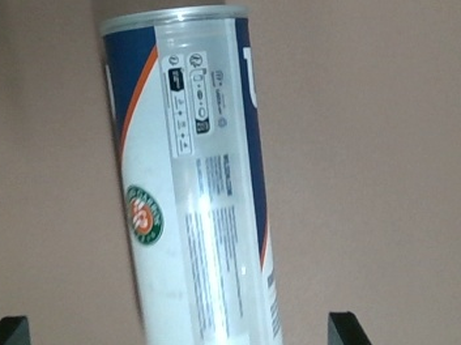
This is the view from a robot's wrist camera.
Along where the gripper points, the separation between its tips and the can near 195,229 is 86 millimeters.
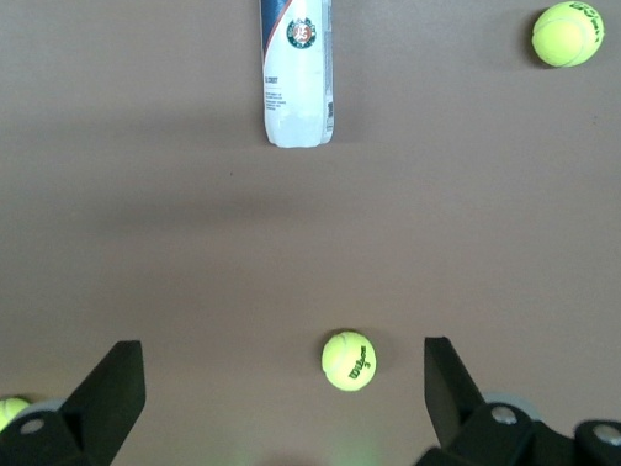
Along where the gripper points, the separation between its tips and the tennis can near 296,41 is 323 millimeters.
